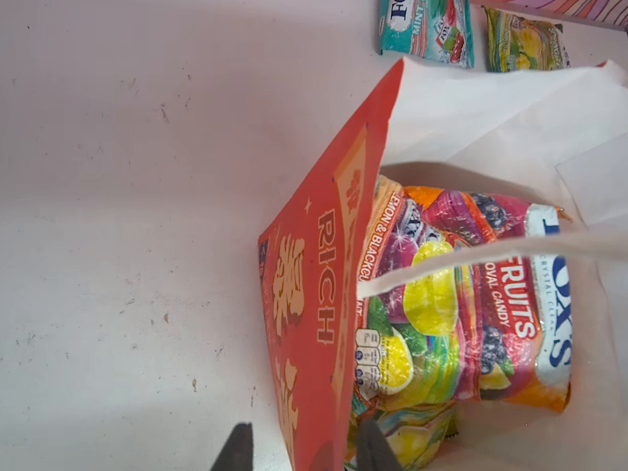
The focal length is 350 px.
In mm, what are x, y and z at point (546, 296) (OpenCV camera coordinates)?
(127, 32, 196)

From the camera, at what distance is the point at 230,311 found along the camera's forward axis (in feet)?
1.120

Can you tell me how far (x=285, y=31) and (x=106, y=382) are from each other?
41.4 centimetres

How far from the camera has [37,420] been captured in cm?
27.5

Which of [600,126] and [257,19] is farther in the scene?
[257,19]

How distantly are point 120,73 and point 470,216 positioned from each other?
36.6cm

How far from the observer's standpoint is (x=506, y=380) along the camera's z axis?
191 millimetres

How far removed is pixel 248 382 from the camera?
331mm

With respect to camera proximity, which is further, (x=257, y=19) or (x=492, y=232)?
(x=257, y=19)

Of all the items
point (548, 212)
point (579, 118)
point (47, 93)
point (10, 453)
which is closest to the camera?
point (579, 118)

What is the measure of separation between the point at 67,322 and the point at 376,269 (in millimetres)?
280

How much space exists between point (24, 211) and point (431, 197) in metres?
0.348

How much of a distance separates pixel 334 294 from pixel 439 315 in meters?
0.094

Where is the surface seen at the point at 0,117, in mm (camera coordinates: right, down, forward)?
(-297, -103, 319)

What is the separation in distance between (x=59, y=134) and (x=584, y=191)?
426 millimetres

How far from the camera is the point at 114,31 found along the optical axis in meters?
0.373

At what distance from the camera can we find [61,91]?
342 mm

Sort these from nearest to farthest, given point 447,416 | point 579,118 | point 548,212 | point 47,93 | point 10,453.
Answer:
point 579,118
point 548,212
point 447,416
point 10,453
point 47,93

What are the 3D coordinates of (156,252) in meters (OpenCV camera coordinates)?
(-0.154, 0.016, 0.334)

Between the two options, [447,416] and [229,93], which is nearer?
[447,416]

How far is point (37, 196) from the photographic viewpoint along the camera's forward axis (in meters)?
0.313

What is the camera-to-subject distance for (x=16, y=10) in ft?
1.138

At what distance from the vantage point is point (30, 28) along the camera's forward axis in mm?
347
